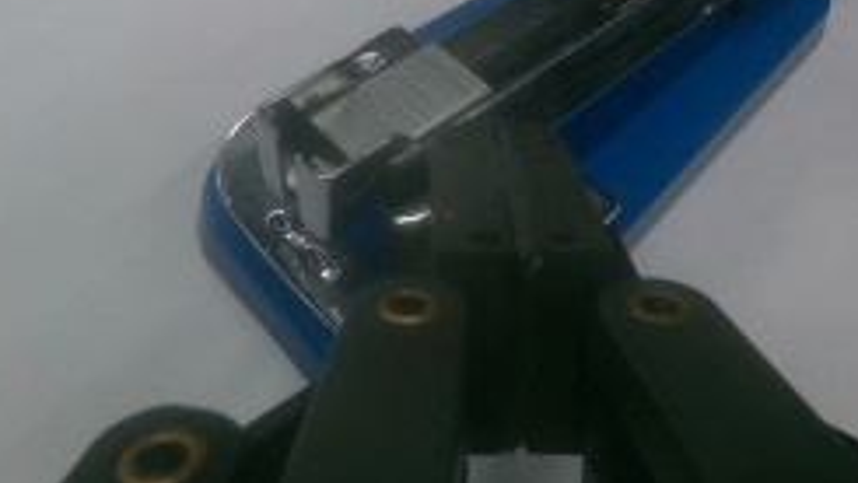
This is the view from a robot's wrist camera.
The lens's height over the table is 11.5 cm.
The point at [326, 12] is 0.0 cm above the table.
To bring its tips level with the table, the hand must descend 2.1 cm.
